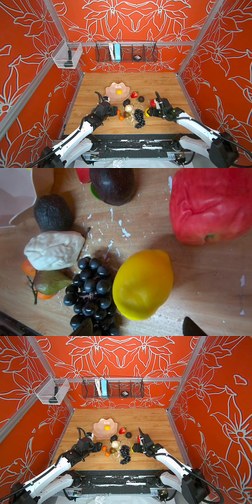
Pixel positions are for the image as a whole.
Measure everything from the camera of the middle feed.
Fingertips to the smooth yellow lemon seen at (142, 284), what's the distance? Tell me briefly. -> Roughly 3.2 centimeters.
